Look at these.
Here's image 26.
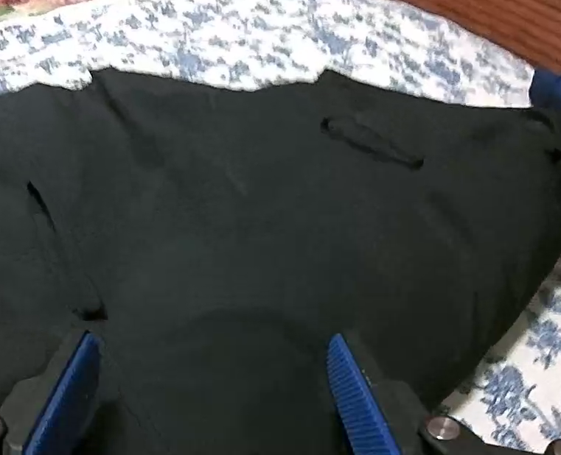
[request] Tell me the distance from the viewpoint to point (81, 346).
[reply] Point (81, 346) sits about 100 mm away.
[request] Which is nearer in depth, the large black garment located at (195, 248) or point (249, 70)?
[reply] The large black garment located at (195, 248) is closest.
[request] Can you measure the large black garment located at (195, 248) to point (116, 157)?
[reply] Roughly 82 mm in a straight line.
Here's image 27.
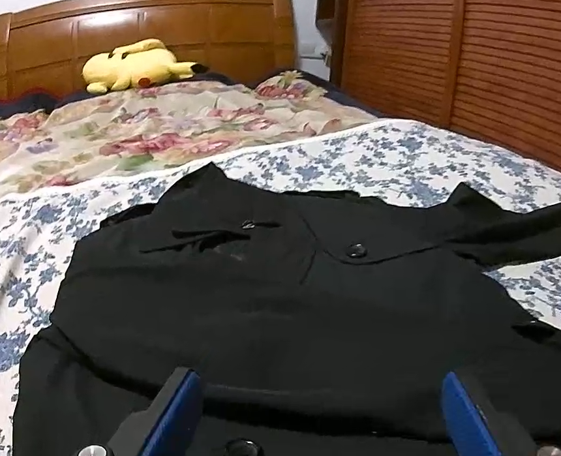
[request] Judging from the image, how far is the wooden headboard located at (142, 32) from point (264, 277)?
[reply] Close to 1641 mm.
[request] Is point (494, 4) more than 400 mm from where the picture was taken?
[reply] Yes.
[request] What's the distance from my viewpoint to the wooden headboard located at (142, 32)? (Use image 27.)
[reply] Maybe 1605 mm.
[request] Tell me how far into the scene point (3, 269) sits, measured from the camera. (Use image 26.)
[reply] Depth: 162 mm.
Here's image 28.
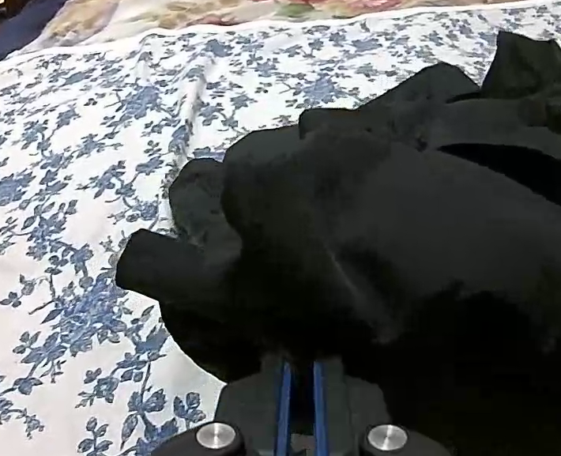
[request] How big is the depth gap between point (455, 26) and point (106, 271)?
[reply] Close to 393 mm.
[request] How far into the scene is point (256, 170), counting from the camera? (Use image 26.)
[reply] It's about 243 mm away.
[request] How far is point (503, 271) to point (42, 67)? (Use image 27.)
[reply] Roughly 1860 mm in a straight line.
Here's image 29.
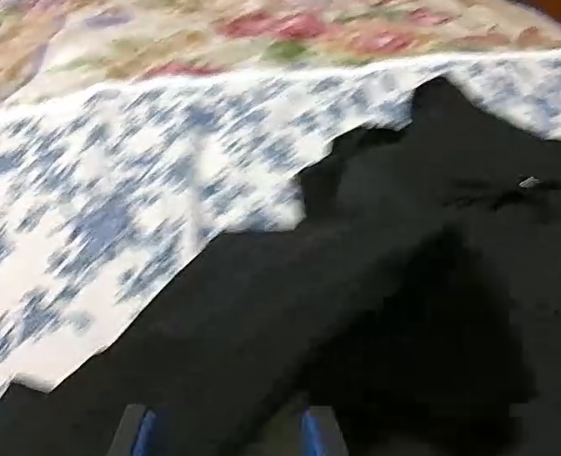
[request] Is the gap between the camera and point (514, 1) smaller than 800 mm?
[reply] No.
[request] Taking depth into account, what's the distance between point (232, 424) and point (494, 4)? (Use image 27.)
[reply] roughly 1131 mm
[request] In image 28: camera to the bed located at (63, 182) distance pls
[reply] Estimated at 425 mm.
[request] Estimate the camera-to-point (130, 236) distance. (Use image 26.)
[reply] The depth is 190 mm.
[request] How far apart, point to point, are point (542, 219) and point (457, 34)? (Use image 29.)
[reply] Estimated: 567 mm.
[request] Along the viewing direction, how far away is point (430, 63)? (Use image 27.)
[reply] About 1148 mm.
